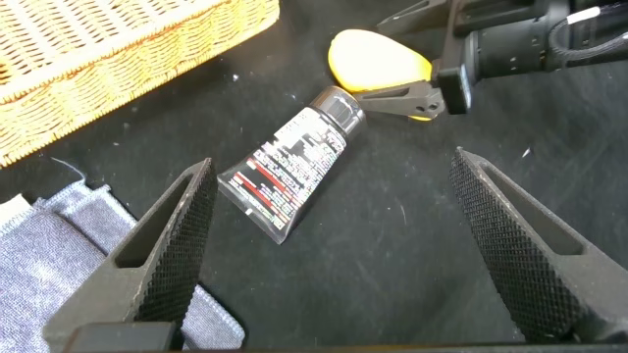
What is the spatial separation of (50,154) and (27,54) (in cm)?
9.2

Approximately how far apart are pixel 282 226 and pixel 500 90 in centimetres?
30.2

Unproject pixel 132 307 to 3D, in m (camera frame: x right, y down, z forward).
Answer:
(-0.036, 0.027, 0.064)

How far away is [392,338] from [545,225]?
207mm

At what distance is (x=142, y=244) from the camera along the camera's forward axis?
80 mm

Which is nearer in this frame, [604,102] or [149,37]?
[149,37]

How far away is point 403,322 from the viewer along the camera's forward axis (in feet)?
0.853

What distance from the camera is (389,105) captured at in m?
0.270

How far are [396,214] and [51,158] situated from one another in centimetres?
28.6

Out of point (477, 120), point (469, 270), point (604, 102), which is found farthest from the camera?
point (604, 102)

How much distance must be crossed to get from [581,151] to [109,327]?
473 millimetres

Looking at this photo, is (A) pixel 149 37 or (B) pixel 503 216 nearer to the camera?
(B) pixel 503 216

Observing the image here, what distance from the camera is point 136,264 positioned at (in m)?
0.077

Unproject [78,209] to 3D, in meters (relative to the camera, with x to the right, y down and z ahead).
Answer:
(-0.167, 0.025, 0.228)

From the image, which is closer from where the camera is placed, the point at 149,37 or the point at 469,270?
the point at 149,37

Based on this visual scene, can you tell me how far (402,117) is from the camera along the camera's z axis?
322 millimetres

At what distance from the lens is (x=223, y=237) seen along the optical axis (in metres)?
0.251

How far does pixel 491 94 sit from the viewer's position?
14.15 inches

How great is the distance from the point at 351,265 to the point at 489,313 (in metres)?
0.133

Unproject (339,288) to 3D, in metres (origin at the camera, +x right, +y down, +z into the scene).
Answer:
(0.025, 0.092, 0.258)

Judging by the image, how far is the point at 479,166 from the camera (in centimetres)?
10.7

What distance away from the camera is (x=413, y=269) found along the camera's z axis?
0.907 feet

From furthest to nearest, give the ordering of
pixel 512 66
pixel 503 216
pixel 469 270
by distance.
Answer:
pixel 469 270 > pixel 512 66 > pixel 503 216
